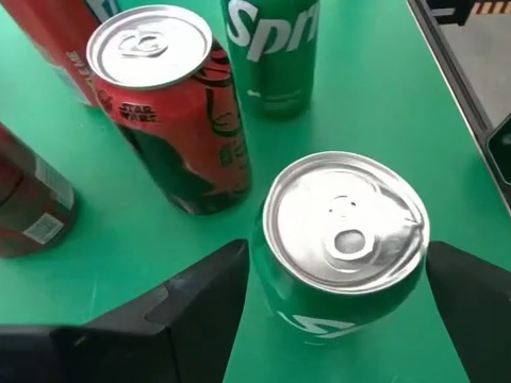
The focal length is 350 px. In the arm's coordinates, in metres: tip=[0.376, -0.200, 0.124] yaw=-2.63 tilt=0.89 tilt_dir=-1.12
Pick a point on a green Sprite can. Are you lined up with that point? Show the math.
Green Sprite can: pixel (344, 239)
Going straight down, the gripper lands at: (339, 254)
Error right in the picture: about 0.002 m
Error up in the picture: about 0.005 m
Picture right, in the arm's axes = (cos(yaw), sin(yaw)) = (cos(-2.63), sin(-2.63)) = (-0.872, -0.490)
Picture up, in the arm's axes = (-sin(yaw), cos(yaw)) = (0.490, -0.872)
Move = error right * picture right + error up * picture up = 0.002 * (-0.872, -0.490) + 0.005 * (0.490, -0.872) = (0.001, -0.005) m
Target = tip + move = (0.376, -0.200) + (0.001, -0.005) = (0.377, -0.205) m
Distance to move = sqrt(0.001^2 + (-0.005)^2) = 0.005 m
Lined up (within 0.02 m)? 0.005 < 0.02, so yes
